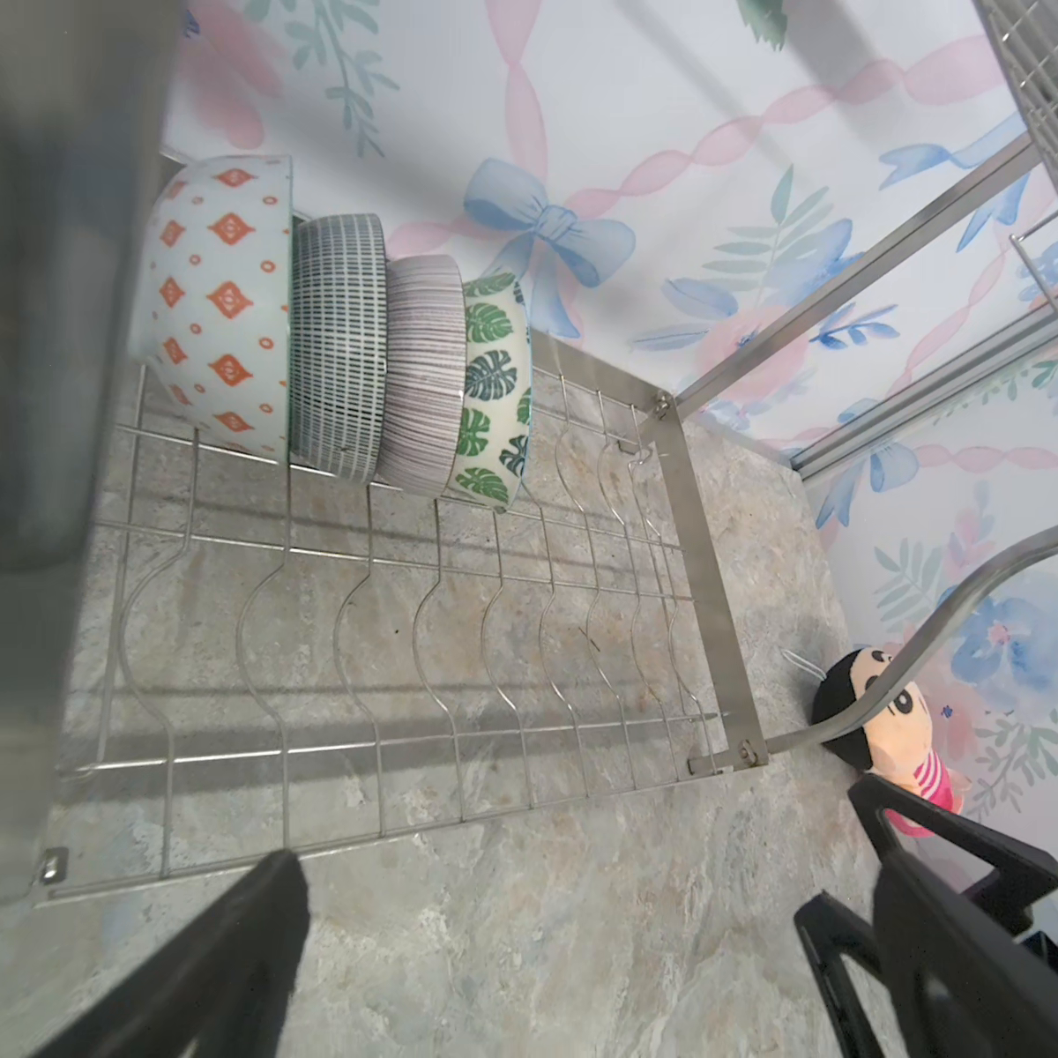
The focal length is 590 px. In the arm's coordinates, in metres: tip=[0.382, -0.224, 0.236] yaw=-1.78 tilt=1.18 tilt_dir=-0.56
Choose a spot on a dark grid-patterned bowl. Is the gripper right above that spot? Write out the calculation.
Dark grid-patterned bowl: at (337, 248)
Spot straight below the gripper: (231, 937)
Error right in the picture ≈ -0.057 m (measured parallel to the ground, though from here the point appears right of the landing spot)
Error up in the picture ≈ 0.212 m
Picture right, in the arm's axes = (cos(yaw), sin(yaw)) = (cos(-1.78), sin(-1.78)) = (-0.208, -0.978)
Picture up, in the arm's axes = (-sin(yaw), cos(yaw)) = (0.978, -0.208)
Move = error right × picture right + error up × picture up = -0.057 × (-0.208, -0.978) + 0.212 × (0.978, -0.208) = (0.219, 0.012) m
Target = tip + move = (0.382, -0.224) + (0.219, 0.012) = (0.601, -0.212) m
Distance to move = √(0.219² + 0.012²) = 0.219 m
Lined up (within 0.02 m)? 0.219 ≥ 0.02, so no
